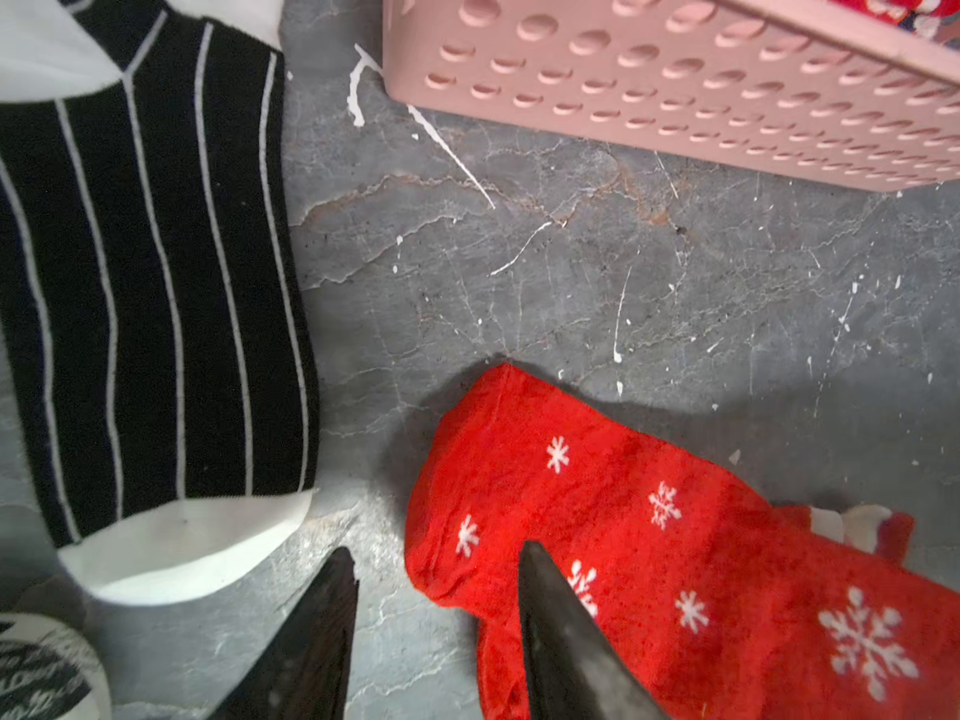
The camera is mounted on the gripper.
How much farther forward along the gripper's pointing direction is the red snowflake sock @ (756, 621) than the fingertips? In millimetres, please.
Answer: The approach-axis offset between the TCP and the red snowflake sock @ (756, 621) is 23 millimetres.
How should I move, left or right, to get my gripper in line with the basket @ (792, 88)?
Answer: Horizontally, the basket @ (792, 88) is offset from the gripper to the right.
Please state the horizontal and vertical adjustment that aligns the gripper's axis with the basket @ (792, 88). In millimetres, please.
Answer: The in-plane displacement from the gripper axis to the basket @ (792, 88) amounts to 105 millimetres to the right and 97 millimetres up.
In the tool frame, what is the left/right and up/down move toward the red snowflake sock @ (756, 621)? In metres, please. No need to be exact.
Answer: To line the gripper up with the red snowflake sock @ (756, 621) in its own frame, it should move 0.11 metres to the right and 0.06 metres down.
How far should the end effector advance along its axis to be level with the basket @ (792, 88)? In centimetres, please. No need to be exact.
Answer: In the gripper's forward direction, the gap from the tips to the basket @ (792, 88) measures 7 centimetres.
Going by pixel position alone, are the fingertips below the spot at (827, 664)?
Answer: No.
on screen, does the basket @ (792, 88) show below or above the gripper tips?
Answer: In the photo, the basket @ (792, 88) is above the gripper tips.
